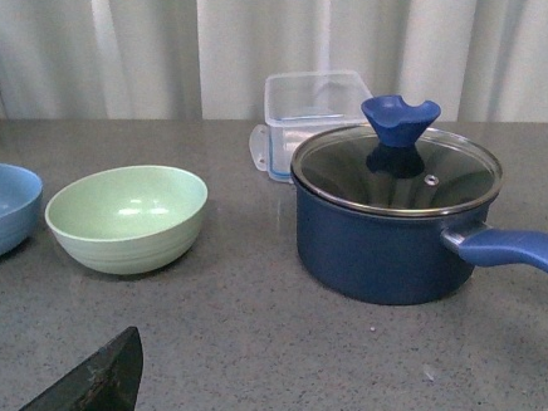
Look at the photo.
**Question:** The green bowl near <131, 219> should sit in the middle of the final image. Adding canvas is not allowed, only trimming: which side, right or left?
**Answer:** Right

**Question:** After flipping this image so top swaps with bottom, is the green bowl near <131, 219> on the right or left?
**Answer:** Left

